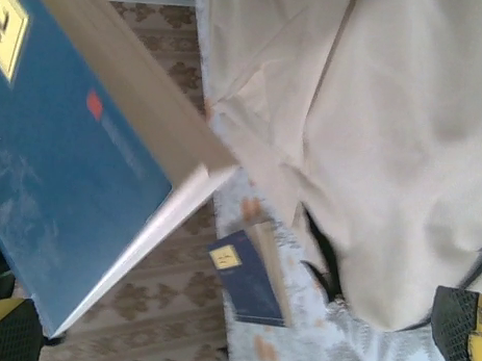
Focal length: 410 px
**Question:** If this photo were printed as a transparency, would the book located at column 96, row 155 appear on the left or right when viewed face-up?
**Answer:** left

**Question:** As the wrist camera sees it, which direction, left or right, takes the gripper away from contact with the book?
**Answer:** right

